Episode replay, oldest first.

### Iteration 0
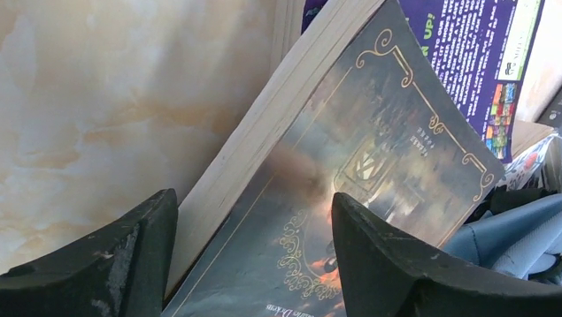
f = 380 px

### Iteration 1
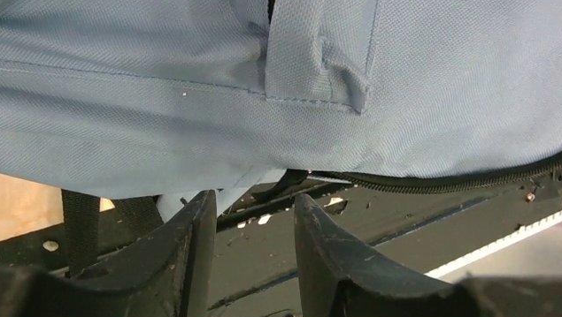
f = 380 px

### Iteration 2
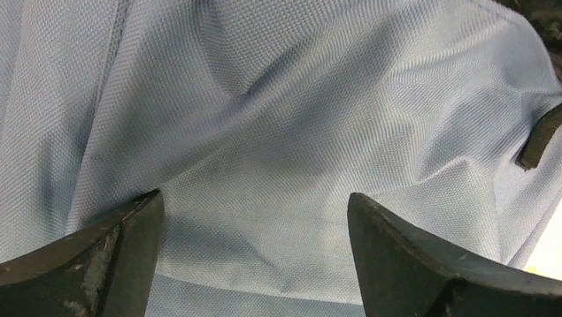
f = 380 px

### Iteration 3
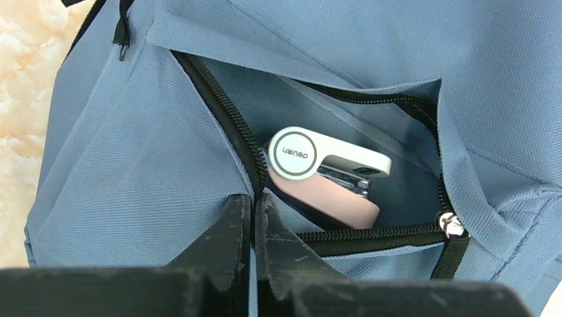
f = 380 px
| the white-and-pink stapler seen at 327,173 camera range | 0.180 metres |
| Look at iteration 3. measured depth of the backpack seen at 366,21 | 0.210 metres |
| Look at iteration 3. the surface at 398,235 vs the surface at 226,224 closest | the surface at 226,224 |
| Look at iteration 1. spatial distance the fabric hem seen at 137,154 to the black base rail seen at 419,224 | 0.279 metres |
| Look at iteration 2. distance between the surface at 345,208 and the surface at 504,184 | 0.085 metres |
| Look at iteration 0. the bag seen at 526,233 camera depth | 0.270 metres |
